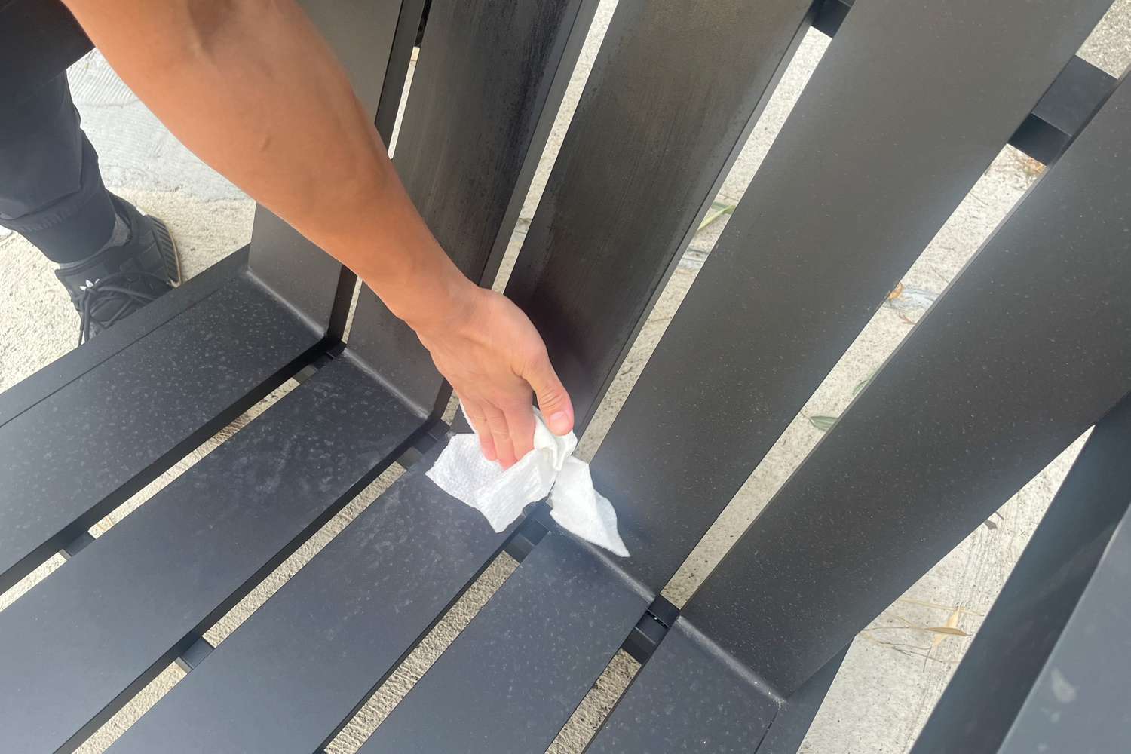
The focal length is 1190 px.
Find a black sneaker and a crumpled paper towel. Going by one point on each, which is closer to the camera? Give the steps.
Black sneaker: pixel (122, 273), depth ≈ 150.5 cm
Crumpled paper towel: pixel (529, 486), depth ≈ 115.3 cm
Comparison: 115.3 < 150.5
Closer: crumpled paper towel
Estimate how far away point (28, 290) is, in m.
1.572
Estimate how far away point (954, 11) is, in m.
0.783
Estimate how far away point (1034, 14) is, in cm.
76.4
